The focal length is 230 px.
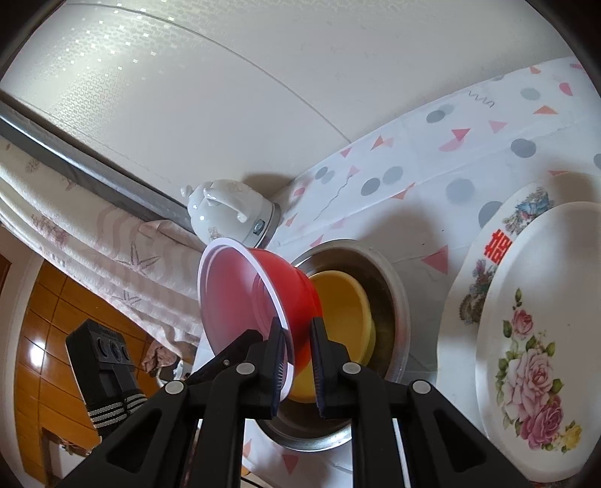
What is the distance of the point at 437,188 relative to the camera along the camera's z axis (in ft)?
0.620

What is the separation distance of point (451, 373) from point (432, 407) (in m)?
0.056

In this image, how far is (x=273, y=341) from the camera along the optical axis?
99mm

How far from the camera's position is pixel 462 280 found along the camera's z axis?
0.110 metres

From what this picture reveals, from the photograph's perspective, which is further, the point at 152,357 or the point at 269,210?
the point at 152,357

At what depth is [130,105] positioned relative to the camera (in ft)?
1.044

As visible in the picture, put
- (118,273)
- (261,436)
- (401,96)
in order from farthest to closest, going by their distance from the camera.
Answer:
1. (118,273)
2. (401,96)
3. (261,436)

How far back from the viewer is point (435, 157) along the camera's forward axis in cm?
20.4

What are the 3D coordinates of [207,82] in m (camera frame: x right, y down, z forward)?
(-0.155, -0.316, 0.293)

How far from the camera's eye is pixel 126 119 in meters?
0.348

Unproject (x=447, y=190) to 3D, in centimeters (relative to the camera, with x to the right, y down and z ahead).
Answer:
(14.5, -6.8, 17.9)

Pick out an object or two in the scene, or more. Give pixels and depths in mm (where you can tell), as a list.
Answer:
- yellow bowl (346,312)
- red bowl (263,300): 190 mm

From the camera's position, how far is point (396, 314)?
0.124 m

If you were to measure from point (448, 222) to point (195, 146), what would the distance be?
0.489 m

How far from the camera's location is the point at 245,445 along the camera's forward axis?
22.5 centimetres

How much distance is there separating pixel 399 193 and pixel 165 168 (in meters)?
0.540

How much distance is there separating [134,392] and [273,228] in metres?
0.366

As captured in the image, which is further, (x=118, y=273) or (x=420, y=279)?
(x=118, y=273)
